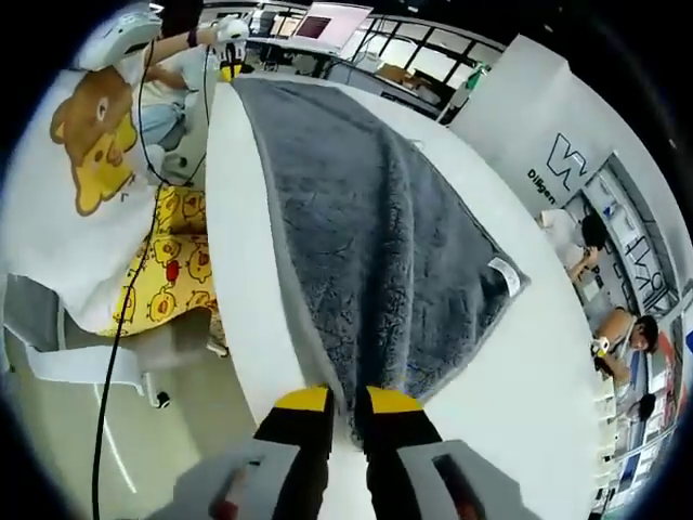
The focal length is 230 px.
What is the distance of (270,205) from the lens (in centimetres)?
17.5

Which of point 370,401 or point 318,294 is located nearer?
point 370,401

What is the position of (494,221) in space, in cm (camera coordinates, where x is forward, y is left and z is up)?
(40.0, -31.0, 11.8)

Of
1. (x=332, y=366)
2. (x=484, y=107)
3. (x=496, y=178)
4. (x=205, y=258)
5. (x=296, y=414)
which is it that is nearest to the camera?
(x=296, y=414)

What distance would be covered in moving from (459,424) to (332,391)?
11.1cm

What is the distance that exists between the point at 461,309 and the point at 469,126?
306.5 cm

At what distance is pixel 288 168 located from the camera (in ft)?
0.688

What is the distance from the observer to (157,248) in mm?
332

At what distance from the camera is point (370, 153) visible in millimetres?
298

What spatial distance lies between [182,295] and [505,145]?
3079mm

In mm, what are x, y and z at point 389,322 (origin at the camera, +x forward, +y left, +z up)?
(144, -27, -29)

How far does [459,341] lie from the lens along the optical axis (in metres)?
0.174

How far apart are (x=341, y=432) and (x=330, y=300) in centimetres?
8.1

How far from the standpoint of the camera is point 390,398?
0.308 ft

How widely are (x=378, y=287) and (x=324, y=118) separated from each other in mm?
331

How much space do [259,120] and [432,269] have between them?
30.0 centimetres

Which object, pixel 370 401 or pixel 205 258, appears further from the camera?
pixel 205 258

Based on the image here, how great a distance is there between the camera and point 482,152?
83.69 inches

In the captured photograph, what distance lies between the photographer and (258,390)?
0.344 ft

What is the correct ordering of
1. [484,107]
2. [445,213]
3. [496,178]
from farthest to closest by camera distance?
[484,107] > [496,178] > [445,213]

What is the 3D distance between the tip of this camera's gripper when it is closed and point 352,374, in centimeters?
1.0

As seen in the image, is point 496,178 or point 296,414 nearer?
point 296,414

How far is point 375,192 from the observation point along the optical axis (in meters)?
0.240

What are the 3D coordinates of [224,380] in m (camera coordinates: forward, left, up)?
(0.764, 0.498, -0.420)

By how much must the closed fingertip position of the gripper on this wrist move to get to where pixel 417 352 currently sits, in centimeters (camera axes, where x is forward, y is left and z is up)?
(2.8, -4.0, 0.0)

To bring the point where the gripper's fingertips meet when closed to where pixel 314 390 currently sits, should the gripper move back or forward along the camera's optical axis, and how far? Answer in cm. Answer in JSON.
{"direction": "back", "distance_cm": 2.7}

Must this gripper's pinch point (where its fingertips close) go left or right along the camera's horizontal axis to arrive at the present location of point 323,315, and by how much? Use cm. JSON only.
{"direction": "left", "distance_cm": 2.6}
